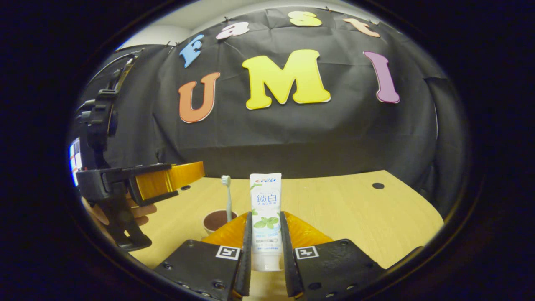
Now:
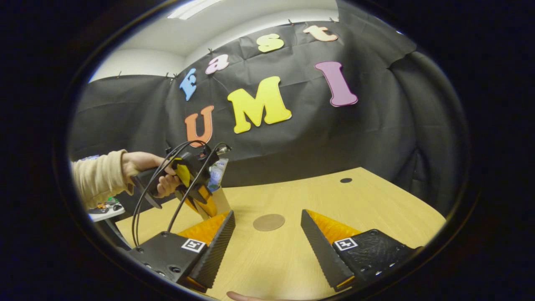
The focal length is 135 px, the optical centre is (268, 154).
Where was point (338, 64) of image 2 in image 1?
[385, 59]
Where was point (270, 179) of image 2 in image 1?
[287, 173]
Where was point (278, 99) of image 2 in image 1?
[315, 75]
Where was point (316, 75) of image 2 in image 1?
[362, 62]
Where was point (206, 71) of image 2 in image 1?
[217, 36]
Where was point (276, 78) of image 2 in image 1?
[314, 52]
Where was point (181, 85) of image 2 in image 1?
[182, 52]
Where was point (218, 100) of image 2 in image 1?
[227, 67]
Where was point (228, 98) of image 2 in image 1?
[243, 64]
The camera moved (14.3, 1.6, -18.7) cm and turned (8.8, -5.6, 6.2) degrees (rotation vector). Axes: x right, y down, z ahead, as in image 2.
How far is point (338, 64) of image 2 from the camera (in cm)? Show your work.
Match in image 1: (385, 59)
Lens distortion: too large to triangulate
Depth ≈ 46.2 cm
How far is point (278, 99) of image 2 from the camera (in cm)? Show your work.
Match in image 1: (315, 75)
Lens distortion: too large to triangulate
Depth ≈ 64.6 cm
